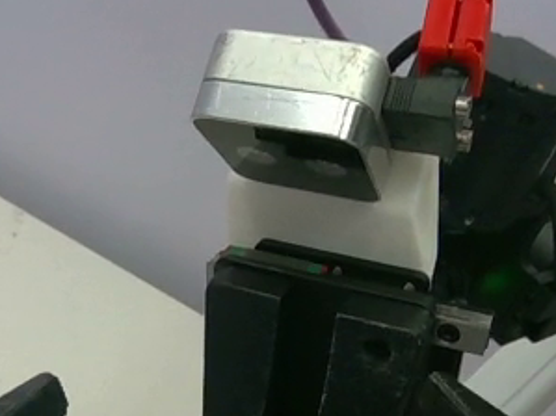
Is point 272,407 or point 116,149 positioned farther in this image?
point 116,149

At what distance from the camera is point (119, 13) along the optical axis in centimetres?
81.7

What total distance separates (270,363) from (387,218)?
0.048m

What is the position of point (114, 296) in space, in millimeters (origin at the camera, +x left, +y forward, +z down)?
(184, 809, 100)

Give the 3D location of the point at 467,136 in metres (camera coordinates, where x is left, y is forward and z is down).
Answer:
(-0.044, 0.172, -0.016)

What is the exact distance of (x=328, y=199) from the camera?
19.4cm

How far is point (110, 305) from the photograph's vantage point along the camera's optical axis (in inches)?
31.08

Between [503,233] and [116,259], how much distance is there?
68.8cm

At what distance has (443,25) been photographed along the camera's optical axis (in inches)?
6.72

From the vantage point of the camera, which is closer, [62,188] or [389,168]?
[389,168]

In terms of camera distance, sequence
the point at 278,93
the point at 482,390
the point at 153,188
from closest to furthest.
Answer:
the point at 278,93
the point at 482,390
the point at 153,188

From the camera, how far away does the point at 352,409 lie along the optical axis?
174mm

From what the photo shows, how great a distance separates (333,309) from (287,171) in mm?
37

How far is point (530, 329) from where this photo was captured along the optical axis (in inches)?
12.06

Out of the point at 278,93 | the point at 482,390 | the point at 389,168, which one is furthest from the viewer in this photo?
the point at 482,390

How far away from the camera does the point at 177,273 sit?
2.923 ft

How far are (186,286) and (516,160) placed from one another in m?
0.692

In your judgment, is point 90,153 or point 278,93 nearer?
point 278,93

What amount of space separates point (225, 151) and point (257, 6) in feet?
2.018

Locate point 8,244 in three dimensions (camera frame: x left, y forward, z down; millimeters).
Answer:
(302, 809, 41)

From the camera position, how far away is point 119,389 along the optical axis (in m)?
0.684

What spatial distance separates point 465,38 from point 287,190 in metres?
0.059

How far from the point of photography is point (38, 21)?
85.1 cm
